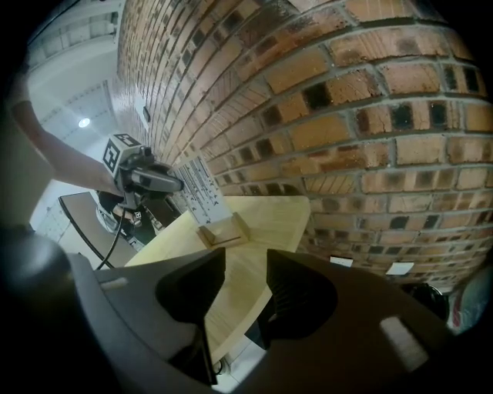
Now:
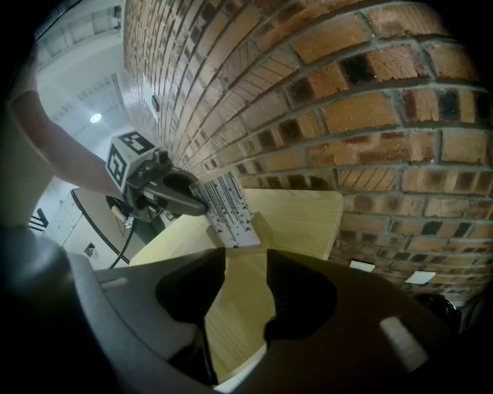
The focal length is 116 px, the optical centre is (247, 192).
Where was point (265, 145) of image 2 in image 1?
[245, 159]
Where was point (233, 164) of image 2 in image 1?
[220, 174]
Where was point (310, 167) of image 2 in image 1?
[282, 177]
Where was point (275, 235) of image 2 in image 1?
[253, 232]
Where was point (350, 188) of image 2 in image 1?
[316, 193]
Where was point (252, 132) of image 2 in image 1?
[234, 148]
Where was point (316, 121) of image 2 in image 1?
[284, 140]
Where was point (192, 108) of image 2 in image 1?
[182, 123]
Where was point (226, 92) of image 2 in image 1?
[213, 113]
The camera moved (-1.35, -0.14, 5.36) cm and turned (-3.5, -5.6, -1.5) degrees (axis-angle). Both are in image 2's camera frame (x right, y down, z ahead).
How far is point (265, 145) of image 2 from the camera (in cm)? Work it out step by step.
Same point in image 1: (245, 159)
Lens distortion: small
With the camera's turn undone = (245, 159) rotated by (3.5, 5.6, 1.5) degrees = (257, 151)
Parallax in x = 257 - 265 = -8 px, too small to triangulate
Depth ≈ 27.7 cm
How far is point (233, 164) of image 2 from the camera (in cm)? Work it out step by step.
Same point in image 1: (220, 174)
Lens distortion: small
With the camera's turn undone = (220, 174) rotated by (3.5, 5.6, 1.5) degrees = (232, 166)
Parallax in y = 166 - 164 = 2 px, too small to triangulate
Depth ≈ 42.1 cm
